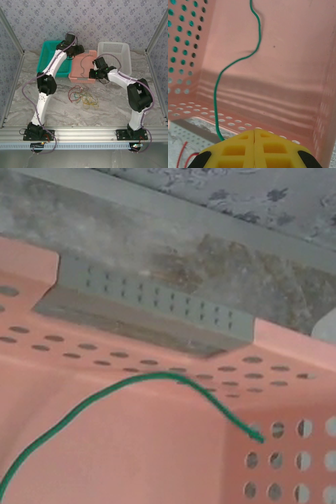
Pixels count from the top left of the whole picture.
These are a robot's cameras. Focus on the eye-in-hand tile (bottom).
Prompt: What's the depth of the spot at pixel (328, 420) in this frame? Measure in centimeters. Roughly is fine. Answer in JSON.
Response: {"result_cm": 24}

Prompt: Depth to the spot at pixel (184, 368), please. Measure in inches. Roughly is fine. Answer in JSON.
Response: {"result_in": 9}

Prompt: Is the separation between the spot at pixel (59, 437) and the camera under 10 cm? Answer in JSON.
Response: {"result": false}

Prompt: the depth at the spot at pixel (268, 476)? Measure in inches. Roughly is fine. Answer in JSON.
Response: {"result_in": 10}

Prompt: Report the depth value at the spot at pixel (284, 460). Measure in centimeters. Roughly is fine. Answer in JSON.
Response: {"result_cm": 25}

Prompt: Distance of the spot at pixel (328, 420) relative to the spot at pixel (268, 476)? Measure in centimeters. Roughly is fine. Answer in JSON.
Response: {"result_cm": 4}

